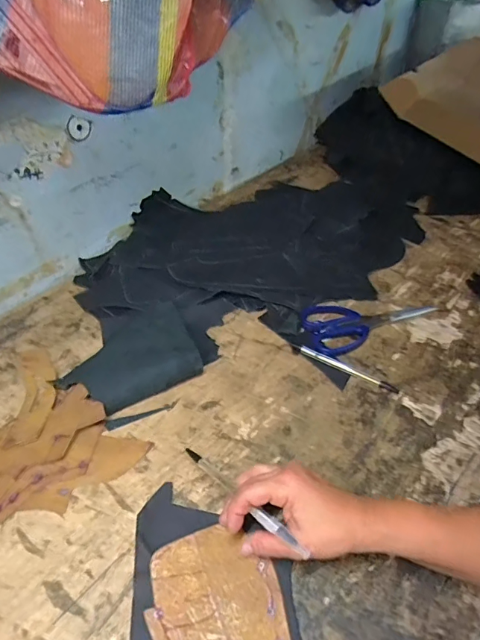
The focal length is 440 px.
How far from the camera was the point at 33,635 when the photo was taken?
34.2 centimetres

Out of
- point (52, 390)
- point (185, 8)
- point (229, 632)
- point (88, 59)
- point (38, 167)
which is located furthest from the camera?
point (38, 167)

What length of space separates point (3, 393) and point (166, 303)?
220mm

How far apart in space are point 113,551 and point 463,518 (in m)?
0.294

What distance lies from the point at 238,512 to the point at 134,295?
1.102ft

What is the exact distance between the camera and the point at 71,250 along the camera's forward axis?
2.123ft

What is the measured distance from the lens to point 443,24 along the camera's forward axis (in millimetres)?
1005

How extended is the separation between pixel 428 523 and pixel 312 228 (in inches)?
17.83

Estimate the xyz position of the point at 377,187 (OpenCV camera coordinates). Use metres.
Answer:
(0.264, -0.254, 0.847)

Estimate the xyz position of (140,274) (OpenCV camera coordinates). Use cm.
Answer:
(-14.1, -6.5, 62.8)

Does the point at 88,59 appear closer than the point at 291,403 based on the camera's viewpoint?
Yes

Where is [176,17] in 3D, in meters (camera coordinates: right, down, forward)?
(-0.060, -0.283, 0.414)

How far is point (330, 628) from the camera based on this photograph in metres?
0.347

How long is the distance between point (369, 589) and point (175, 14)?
0.537m

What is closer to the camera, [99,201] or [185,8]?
[185,8]

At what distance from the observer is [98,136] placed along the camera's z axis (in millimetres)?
586

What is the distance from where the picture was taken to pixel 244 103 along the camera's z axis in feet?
2.490

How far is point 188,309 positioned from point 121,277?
0.384ft

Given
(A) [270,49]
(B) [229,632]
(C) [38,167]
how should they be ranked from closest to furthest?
(B) [229,632] < (C) [38,167] < (A) [270,49]

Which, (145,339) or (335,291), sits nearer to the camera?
(145,339)

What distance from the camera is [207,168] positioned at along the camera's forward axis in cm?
78.1

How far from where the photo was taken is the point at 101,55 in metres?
0.386

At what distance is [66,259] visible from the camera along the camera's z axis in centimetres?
64.9
